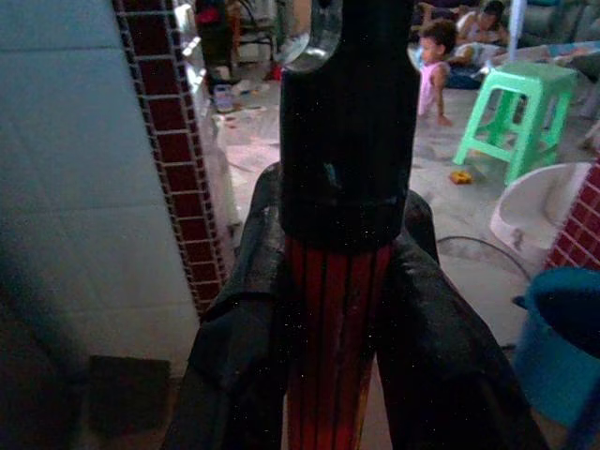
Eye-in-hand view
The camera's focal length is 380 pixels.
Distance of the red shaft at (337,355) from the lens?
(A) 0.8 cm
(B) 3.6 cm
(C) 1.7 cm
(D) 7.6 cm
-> D
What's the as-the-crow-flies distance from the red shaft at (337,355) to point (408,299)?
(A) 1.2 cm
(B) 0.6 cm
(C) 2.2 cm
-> C
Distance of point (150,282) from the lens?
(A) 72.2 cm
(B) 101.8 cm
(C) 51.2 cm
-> A
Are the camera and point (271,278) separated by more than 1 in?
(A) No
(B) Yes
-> B
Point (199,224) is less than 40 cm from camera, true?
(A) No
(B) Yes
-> A
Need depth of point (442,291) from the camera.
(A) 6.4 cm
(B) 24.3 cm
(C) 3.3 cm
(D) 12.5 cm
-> A
